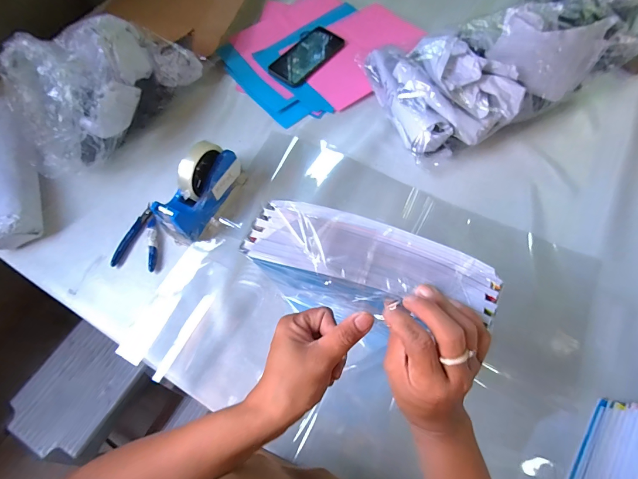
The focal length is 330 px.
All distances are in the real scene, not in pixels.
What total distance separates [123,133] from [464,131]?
0.602 m

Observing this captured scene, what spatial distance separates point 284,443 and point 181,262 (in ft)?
0.997

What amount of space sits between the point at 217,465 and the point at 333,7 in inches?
35.16

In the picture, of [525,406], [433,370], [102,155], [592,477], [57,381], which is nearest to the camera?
[433,370]

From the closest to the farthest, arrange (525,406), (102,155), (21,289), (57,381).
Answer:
(525,406)
(102,155)
(57,381)
(21,289)

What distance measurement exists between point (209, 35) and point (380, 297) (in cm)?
68.2

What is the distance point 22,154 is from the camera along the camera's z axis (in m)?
0.563

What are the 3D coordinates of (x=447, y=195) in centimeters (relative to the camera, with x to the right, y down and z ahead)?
(23.0, -7.8, 59.3)

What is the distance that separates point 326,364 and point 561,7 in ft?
2.324

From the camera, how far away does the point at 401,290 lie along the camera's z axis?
0.264 meters

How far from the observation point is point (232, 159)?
0.536 metres

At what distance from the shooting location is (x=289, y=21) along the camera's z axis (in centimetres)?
74.2

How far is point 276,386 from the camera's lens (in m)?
0.264

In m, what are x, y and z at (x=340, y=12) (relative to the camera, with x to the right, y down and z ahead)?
(0.050, -0.523, 0.764)

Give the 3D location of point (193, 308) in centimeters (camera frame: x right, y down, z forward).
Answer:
(-19.6, 10.7, 51.2)

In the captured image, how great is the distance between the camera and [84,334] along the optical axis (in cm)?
88.6

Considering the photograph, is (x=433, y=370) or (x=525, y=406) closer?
(x=433, y=370)

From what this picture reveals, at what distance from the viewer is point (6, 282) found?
102.4 cm

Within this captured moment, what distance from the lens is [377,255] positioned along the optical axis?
275 mm

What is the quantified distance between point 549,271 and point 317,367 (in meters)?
0.455

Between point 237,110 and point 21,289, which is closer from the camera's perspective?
point 237,110

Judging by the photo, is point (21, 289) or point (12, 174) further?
point (21, 289)

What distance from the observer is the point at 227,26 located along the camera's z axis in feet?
2.290
